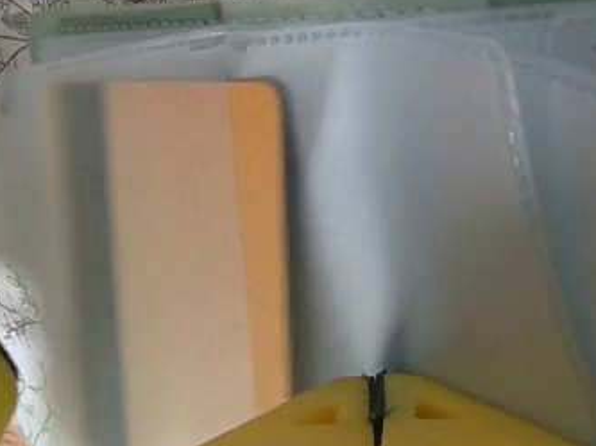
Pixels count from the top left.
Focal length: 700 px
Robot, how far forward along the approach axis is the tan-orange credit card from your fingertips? 26 mm
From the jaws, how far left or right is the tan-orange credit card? 27 mm left
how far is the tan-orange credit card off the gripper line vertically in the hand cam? 26 mm up
